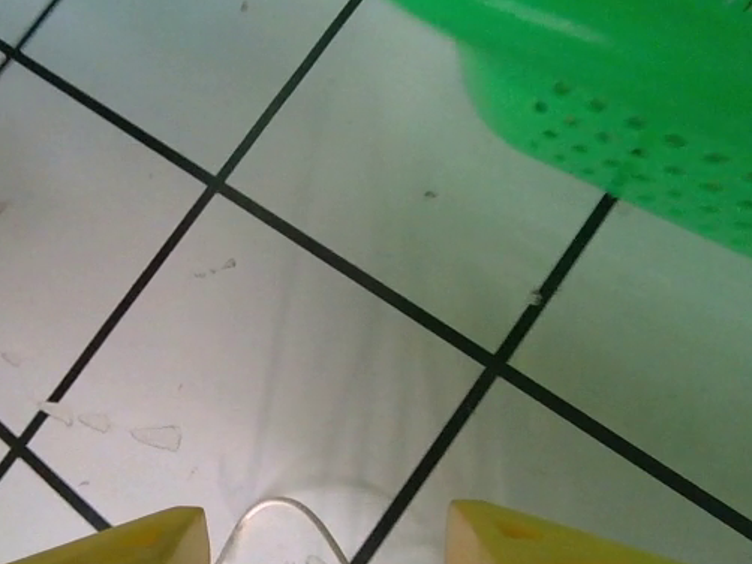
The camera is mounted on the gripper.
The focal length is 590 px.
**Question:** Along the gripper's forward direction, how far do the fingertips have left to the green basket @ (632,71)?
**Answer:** 0.7 centimetres.

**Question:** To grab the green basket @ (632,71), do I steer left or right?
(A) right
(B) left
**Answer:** (A) right

